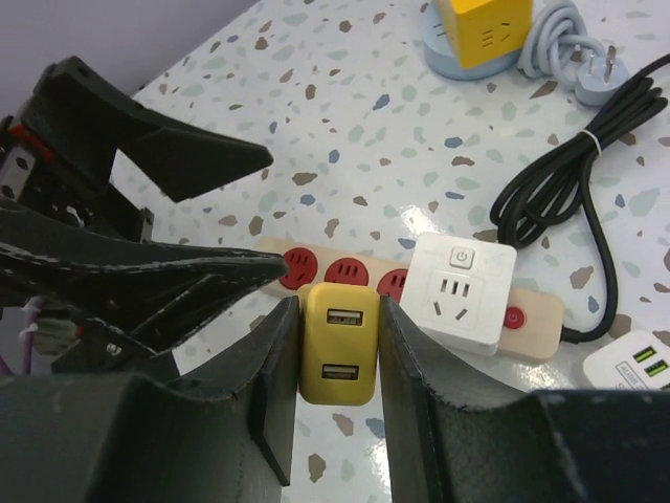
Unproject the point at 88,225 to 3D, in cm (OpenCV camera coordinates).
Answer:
(-13.6, -1.7, 21.8)

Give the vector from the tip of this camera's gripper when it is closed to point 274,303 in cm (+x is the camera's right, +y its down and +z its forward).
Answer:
(-6.0, 2.3, 22.2)

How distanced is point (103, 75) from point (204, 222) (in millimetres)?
308

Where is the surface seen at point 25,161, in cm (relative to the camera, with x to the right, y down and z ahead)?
(-14.5, -4.4, 18.6)

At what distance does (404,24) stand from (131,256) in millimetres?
393

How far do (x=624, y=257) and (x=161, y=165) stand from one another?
0.325m

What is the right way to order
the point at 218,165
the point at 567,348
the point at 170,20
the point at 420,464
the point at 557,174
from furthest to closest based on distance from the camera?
the point at 170,20, the point at 557,174, the point at 567,348, the point at 218,165, the point at 420,464

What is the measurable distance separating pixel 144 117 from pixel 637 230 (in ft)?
1.122

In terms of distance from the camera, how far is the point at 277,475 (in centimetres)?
8.4

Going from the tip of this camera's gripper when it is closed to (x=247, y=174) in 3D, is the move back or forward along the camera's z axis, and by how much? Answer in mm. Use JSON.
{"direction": "forward", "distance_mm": 123}

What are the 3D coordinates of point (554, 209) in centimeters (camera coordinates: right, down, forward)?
(16.3, -3.8, 31.6)

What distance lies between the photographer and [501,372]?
11.66 inches

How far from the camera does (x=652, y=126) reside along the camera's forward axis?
1.058ft

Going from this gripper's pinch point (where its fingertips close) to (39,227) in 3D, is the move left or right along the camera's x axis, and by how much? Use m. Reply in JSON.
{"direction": "left", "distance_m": 0.113}

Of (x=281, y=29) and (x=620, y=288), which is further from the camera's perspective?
(x=281, y=29)

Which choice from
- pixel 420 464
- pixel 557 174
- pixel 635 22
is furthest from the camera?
pixel 635 22

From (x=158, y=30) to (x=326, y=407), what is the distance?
0.529m

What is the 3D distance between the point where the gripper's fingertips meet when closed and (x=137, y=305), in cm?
10.5

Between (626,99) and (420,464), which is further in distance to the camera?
(626,99)

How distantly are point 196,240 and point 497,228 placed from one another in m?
0.292

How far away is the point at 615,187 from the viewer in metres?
0.315

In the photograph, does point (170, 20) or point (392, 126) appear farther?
point (170, 20)

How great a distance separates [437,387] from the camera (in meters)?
0.070

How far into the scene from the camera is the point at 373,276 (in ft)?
1.053

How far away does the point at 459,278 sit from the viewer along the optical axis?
0.238 m

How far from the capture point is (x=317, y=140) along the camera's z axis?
0.418 m

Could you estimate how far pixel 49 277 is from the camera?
0.522 ft
